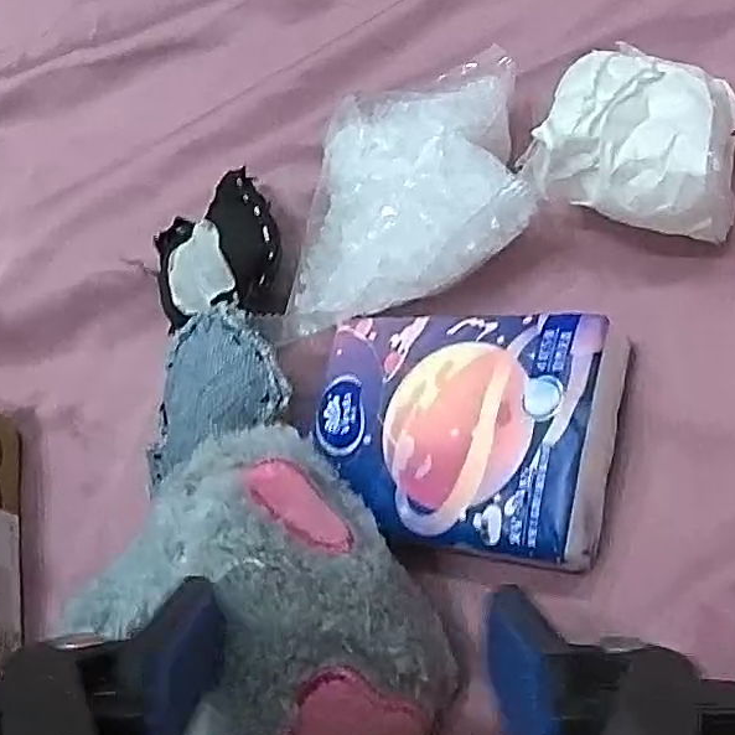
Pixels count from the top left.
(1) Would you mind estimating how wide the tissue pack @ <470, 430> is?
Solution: 5.1 cm
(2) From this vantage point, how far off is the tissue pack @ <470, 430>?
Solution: 19.3 cm
